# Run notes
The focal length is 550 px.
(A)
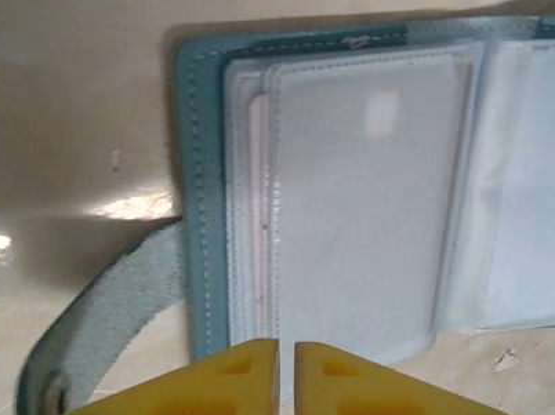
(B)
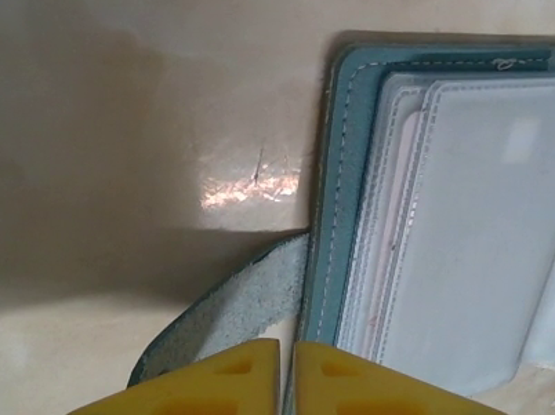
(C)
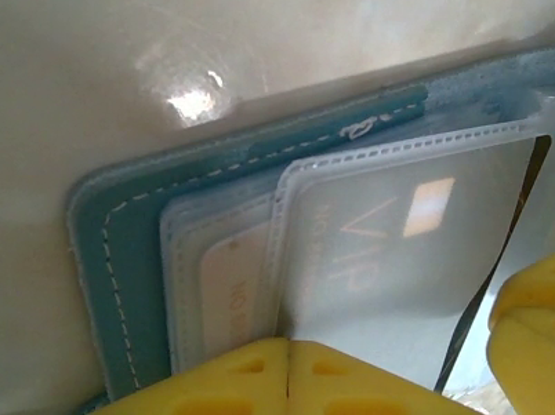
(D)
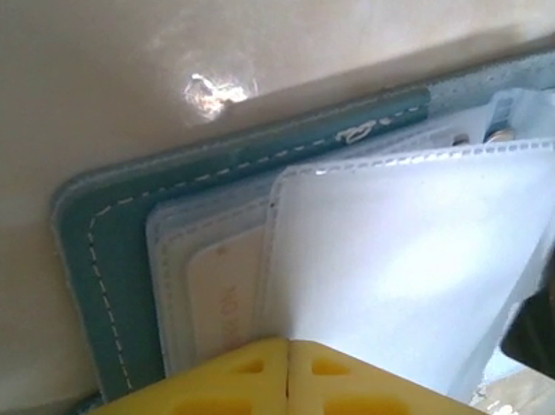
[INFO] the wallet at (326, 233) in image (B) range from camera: 117 mm
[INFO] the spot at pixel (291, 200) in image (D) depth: 75 mm
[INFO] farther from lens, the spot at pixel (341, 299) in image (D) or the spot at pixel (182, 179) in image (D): the spot at pixel (341, 299) in image (D)
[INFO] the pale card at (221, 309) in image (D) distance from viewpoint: 80 mm
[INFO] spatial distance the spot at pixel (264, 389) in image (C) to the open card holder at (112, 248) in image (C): 28 mm
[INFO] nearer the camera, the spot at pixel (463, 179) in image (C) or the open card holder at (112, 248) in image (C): the open card holder at (112, 248) in image (C)
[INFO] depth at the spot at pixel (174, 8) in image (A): 104 mm
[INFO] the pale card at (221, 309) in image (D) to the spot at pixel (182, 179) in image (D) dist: 22 mm
